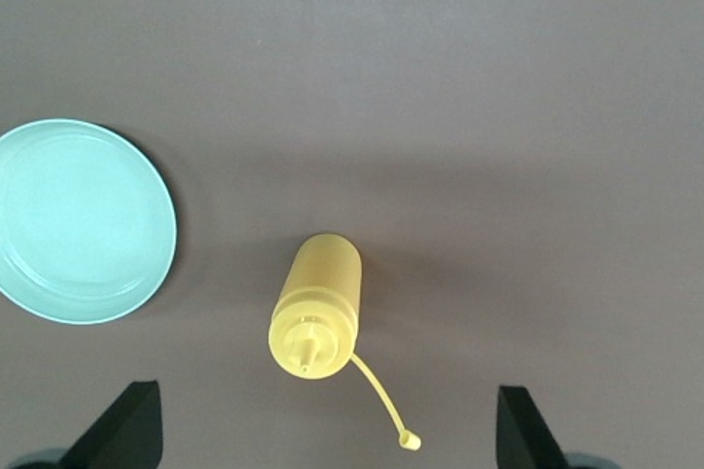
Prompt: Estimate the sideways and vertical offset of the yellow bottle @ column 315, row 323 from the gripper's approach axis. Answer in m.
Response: left by 0.027 and down by 0.059

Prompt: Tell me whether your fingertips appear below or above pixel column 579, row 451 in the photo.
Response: above

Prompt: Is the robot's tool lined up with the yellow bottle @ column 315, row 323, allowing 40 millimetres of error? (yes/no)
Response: no

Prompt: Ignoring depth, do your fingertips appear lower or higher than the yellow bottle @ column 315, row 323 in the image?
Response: lower

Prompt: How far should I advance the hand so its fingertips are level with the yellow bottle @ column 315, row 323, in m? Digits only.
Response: 0.226

